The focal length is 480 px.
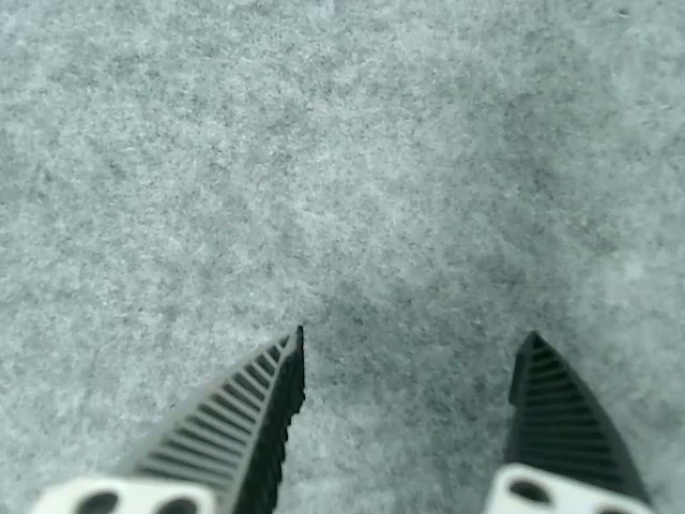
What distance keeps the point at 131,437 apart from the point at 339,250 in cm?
8.3

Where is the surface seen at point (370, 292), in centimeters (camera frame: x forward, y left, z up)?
(14.7, -0.9, -1.0)

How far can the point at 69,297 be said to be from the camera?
0.15 metres

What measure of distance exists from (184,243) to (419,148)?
7.9cm

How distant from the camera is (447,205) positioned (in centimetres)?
15.0

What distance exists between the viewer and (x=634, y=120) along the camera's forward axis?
0.15 meters

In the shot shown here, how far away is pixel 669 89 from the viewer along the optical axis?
15.5 centimetres

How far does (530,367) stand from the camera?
0.11 m

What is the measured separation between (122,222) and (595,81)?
0.509 feet

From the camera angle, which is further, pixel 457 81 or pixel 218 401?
pixel 457 81

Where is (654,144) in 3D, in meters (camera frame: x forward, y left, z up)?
(0.153, -0.099, 0.036)

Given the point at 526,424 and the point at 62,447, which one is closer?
the point at 526,424

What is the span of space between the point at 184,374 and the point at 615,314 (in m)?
0.13

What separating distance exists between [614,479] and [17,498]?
0.16 m

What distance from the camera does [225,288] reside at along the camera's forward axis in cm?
14.7

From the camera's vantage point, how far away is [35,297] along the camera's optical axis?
0.15 m

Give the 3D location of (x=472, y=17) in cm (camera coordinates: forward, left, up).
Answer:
(15.7, -4.3, 7.8)

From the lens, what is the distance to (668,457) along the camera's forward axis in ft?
0.47

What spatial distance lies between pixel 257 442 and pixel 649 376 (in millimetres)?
123

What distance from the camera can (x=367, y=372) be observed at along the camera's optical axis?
14.4 centimetres
